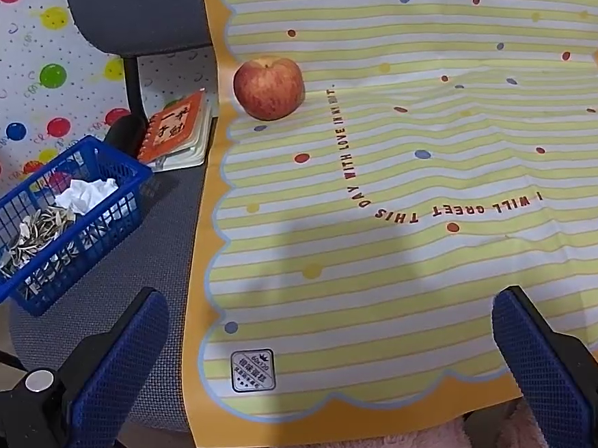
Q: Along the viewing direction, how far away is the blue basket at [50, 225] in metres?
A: About 0.313 m
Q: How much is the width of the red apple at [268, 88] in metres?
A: About 0.078 m
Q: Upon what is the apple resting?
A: The apple is resting on the striped sheet.
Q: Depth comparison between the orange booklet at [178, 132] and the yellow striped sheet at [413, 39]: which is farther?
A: The yellow striped sheet
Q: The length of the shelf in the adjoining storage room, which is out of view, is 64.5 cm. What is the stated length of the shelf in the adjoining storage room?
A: The stated length of the shelf is 64.5 cm.
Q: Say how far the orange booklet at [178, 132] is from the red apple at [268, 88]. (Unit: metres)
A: About 0.108 m
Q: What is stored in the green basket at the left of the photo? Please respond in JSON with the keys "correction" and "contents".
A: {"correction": "The basket is blue, not green.", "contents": "crumpled white tissue and a pile of small striped items resembling seeds or shells"}
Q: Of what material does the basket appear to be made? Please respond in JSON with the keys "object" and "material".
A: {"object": "basket", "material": "plastic"}
